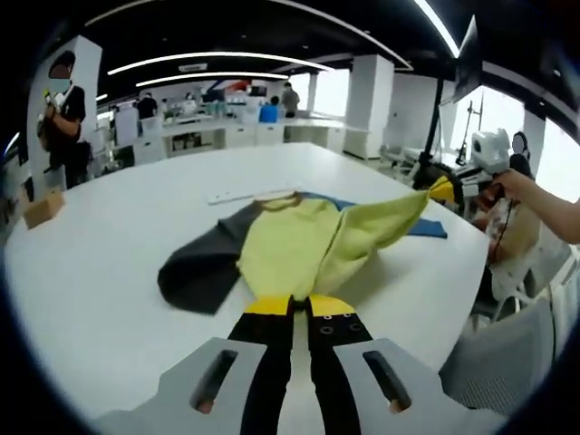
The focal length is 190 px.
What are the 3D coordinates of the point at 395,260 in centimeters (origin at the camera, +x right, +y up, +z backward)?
(19.6, -9.3, -34.4)

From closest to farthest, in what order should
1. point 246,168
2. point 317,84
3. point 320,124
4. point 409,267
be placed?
1. point 409,267
2. point 246,168
3. point 320,124
4. point 317,84

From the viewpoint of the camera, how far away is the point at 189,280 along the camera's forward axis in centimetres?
24.4

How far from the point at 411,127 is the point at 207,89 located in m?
5.837

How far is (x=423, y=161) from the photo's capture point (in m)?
0.776

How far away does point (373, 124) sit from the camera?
359.1cm

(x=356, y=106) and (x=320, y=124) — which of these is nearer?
(x=320, y=124)

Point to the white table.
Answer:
(108, 262)

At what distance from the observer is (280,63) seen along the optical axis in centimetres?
477.8

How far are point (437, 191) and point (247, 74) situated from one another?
22.259ft

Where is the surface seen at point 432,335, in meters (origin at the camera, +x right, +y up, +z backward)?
(0.206, -0.186, -0.194)

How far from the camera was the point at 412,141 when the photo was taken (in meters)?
3.692

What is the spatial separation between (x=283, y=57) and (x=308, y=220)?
17.171 ft

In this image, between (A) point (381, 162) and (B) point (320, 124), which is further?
(A) point (381, 162)

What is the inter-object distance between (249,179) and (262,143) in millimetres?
1911

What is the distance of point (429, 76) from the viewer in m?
2.785

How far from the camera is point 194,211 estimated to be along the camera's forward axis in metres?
0.436

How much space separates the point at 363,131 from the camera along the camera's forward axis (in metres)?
3.310
